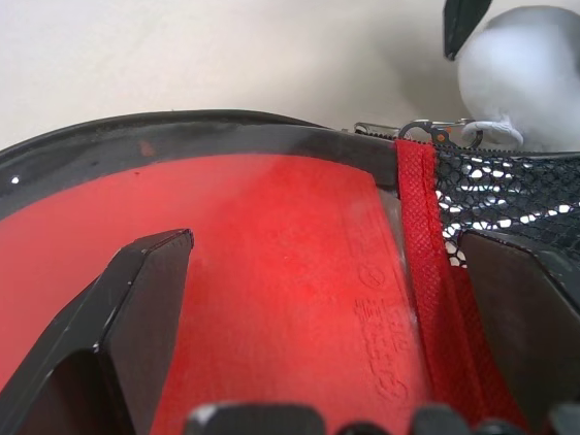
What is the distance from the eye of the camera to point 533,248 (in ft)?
0.251

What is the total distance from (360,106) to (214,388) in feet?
0.454

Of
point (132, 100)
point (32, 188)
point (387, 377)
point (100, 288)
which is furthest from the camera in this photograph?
point (132, 100)

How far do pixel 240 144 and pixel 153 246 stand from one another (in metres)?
0.068

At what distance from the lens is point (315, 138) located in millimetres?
138

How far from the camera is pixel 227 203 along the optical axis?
0.427 feet

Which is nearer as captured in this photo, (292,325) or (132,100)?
(292,325)

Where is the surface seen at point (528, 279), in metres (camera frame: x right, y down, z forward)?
(0.044, 0.012, 0.074)

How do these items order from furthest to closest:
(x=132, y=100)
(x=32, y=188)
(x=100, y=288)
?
(x=132, y=100), (x=32, y=188), (x=100, y=288)

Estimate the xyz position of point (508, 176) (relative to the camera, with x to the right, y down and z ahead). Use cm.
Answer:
(6.3, -1.2, 11.5)

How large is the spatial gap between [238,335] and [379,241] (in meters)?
0.046

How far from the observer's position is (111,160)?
137 mm

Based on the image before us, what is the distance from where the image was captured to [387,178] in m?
0.124

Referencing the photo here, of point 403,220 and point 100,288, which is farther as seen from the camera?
point 403,220

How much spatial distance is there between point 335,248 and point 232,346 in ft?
0.128

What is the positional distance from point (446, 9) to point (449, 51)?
0.053ft

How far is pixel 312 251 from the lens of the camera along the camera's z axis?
0.384ft

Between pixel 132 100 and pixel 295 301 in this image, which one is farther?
pixel 132 100

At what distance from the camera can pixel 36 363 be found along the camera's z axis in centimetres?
5.7

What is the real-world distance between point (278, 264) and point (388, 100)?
0.111 m

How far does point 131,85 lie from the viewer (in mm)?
213

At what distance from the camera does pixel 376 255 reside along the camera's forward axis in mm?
114

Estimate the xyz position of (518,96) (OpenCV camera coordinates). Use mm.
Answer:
(78, -41, 136)
